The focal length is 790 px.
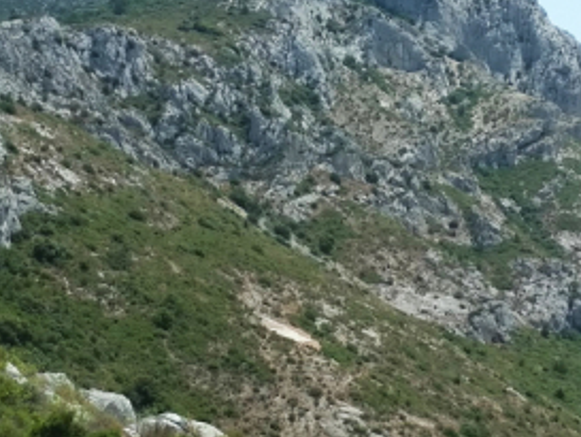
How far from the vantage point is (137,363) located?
1743 inches

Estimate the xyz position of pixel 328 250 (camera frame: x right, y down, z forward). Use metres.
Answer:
(3.61, 3.24, 78.37)

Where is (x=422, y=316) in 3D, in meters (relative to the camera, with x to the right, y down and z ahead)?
(12.08, 9.21, 74.41)

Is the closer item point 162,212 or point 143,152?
point 162,212

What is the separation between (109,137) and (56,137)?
9.00 metres

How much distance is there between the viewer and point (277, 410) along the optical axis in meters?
43.9

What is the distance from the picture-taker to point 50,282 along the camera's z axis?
162 feet

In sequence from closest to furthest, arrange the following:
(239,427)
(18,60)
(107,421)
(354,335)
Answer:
(107,421) < (239,427) < (354,335) < (18,60)

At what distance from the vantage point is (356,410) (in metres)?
45.5

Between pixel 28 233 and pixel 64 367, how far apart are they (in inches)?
601

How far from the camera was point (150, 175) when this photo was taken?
69403 millimetres

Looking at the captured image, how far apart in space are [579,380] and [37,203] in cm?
5078

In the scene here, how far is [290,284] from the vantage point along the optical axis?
198 feet

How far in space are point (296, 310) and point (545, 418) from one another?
18692 mm

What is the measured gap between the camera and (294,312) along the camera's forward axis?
56.5 m

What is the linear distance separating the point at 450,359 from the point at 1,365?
4846 centimetres

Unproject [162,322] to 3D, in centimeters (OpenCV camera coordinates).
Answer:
(-810, 660, 4873)

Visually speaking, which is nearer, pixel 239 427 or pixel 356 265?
pixel 239 427

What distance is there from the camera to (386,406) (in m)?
47.2

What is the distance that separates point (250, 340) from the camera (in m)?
49.6

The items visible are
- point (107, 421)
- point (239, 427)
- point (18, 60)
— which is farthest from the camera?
point (18, 60)

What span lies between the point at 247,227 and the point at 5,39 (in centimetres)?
2881
